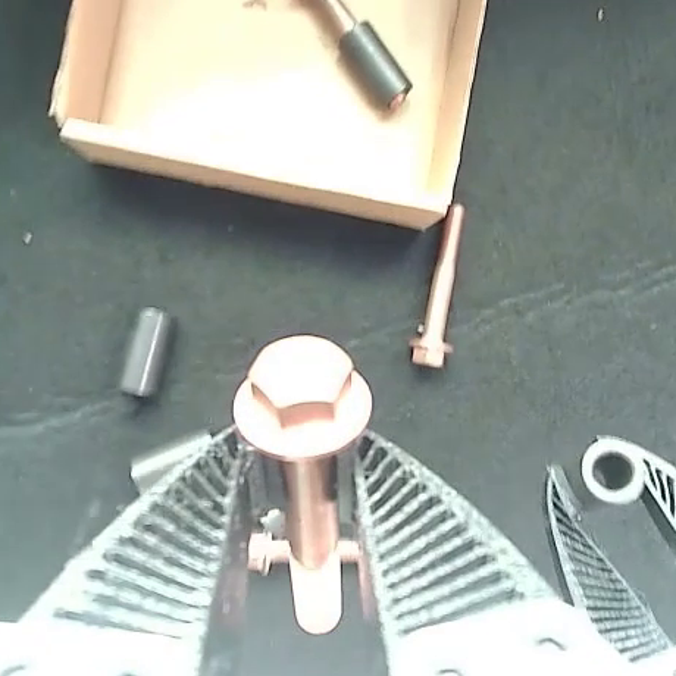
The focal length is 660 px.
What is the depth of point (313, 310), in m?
0.33
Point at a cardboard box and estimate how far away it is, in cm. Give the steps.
Location: (235, 160)
Opposite edges: (65, 47), (466, 117)
Size in the image = sqrt((466 - 65)**2 + (117 - 47)**2) = 407 px
True size ~ 18.9 cm
Distance from the camera = focal length * true size / size in the image = 660 * 18.9 / 407 = 30.6 cm
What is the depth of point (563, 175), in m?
0.35
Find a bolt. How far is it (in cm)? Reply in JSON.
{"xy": [303, 401], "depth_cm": 11.0}
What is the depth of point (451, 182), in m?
0.32
